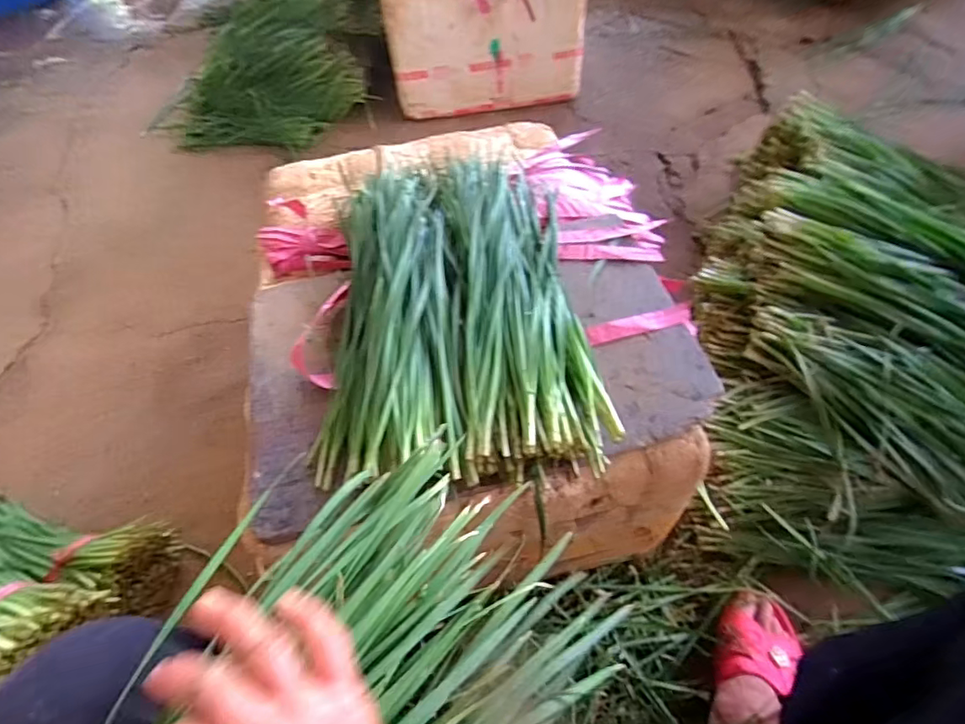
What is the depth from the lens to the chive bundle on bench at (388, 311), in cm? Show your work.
Edge pixels: (371, 179), (390, 469)
Physical size parallel to the image plane ~ 29.2 cm
Size in the image = sqrt((390 - 371)**2 + (469 - 179)**2) = 291 px
Focal length ~ 530 px
Depth = focal length * physical size / size in the image = 530 * 29.2 / 291 = 53.2 cm
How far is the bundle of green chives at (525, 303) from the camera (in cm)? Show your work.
Edge pixels: (488, 161), (517, 475)
Physical size parallel to the image plane ~ 31.9 cm
Size in the image = sqrt((517 - 488)**2 + (475 - 161)**2) = 315 px
Depth = focal length * physical size / size in the image = 530 * 31.9 / 315 = 53.7 cm
